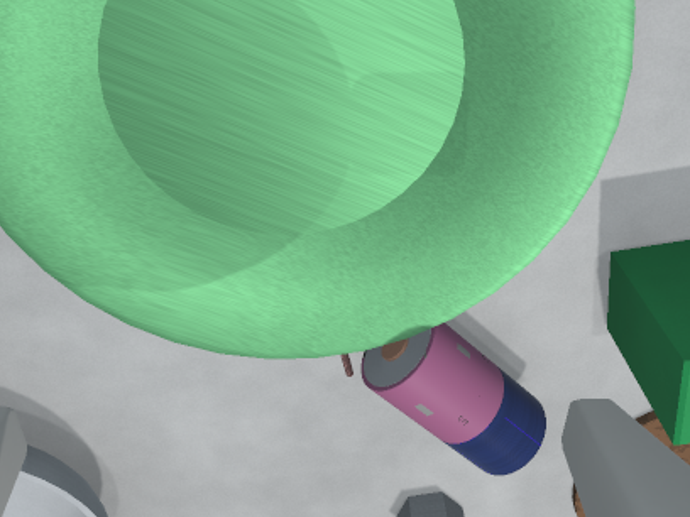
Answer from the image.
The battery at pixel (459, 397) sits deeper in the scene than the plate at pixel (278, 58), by 4.1cm.
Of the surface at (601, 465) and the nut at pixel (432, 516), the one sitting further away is the nut at pixel (432, 516).
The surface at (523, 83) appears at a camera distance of 18.4cm.
